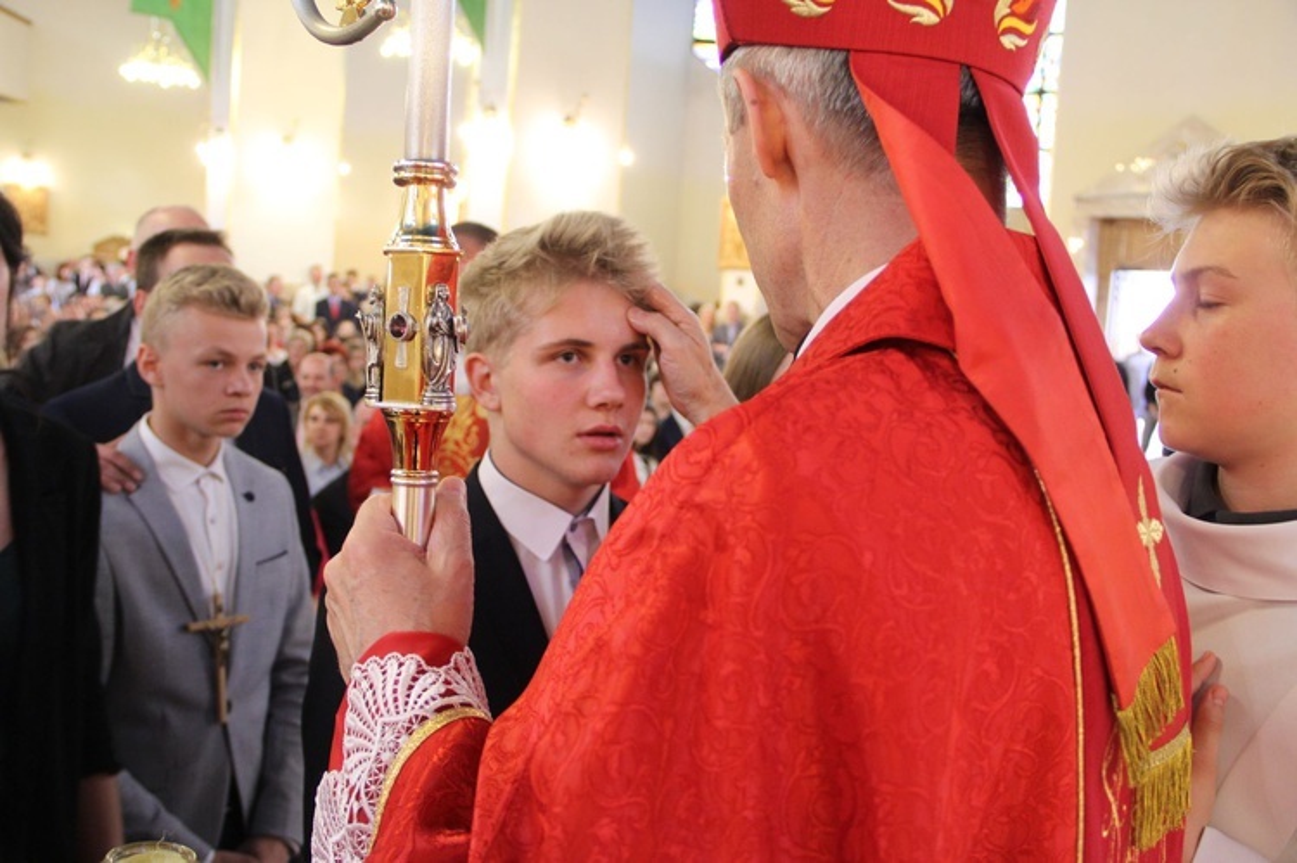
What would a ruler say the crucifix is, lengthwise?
0.6 feet
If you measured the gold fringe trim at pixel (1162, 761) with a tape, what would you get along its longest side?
0.5 feet
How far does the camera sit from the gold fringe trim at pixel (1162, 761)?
4.8 feet
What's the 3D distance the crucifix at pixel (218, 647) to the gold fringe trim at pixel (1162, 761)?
4.3 feet
